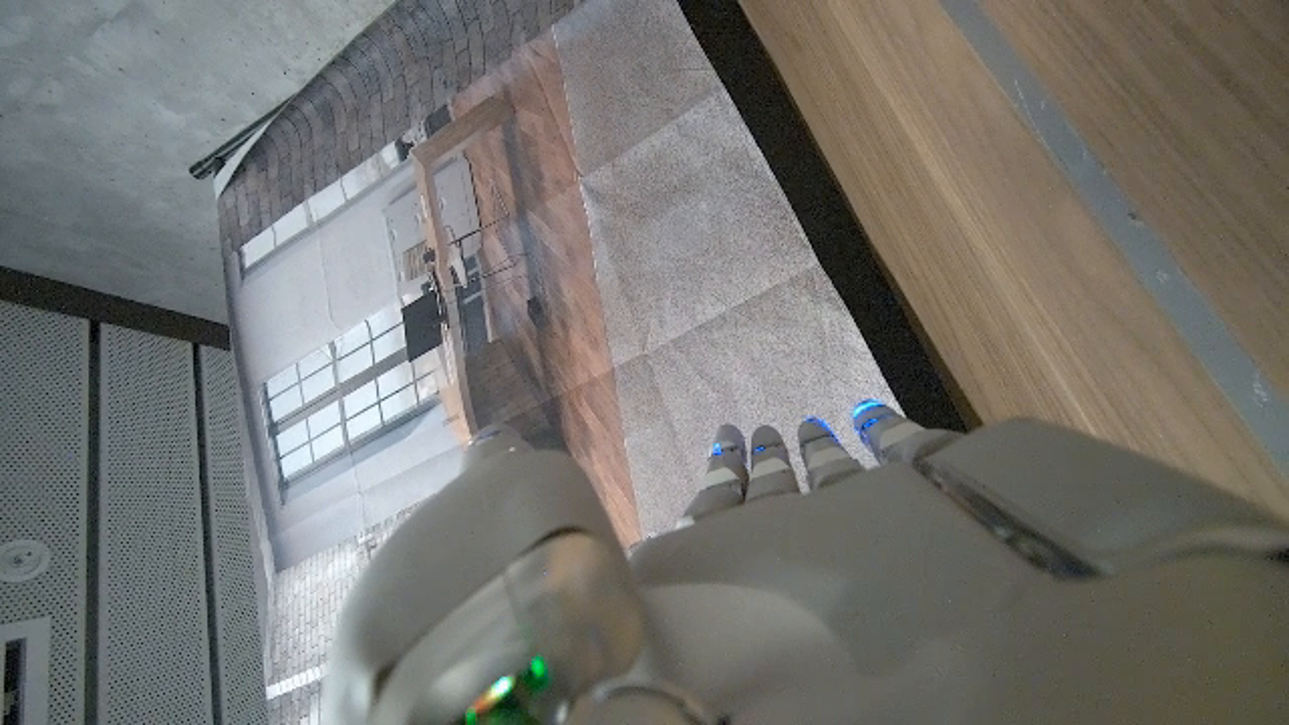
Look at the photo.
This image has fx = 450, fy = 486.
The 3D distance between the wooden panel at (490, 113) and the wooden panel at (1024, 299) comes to 25 inches.
